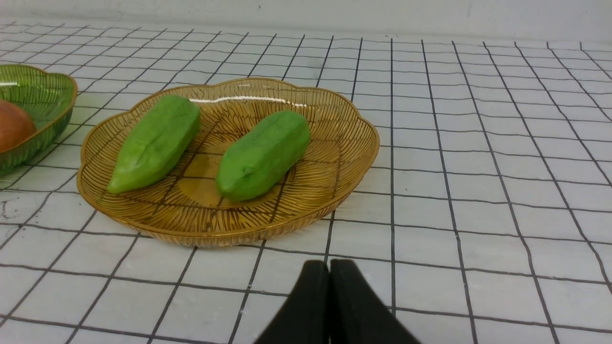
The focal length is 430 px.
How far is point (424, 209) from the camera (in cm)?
36.0
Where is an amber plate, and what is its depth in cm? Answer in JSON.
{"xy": [177, 210], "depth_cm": 35.7}
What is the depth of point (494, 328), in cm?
26.9
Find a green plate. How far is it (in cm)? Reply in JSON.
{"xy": [41, 91], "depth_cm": 49.1}
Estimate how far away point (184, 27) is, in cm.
75.7
